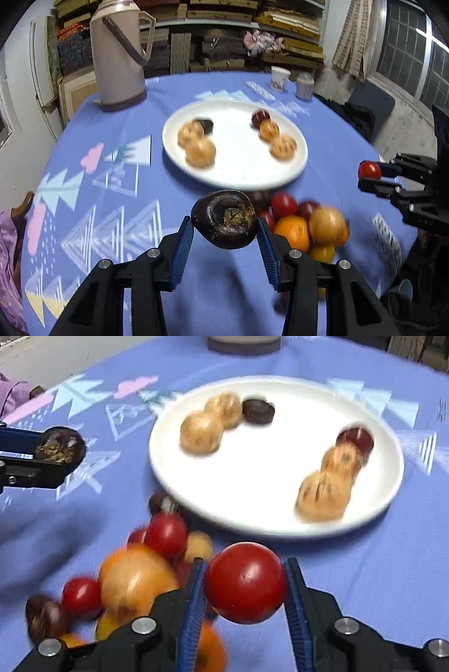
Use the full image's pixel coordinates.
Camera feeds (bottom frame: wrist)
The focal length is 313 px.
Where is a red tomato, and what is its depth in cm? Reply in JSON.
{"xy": [246, 583], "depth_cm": 10.2}
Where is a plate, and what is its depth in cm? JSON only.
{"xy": [386, 481], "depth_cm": 27.4}
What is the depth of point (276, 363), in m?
0.548
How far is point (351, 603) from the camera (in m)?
0.210
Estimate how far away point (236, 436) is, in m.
0.348
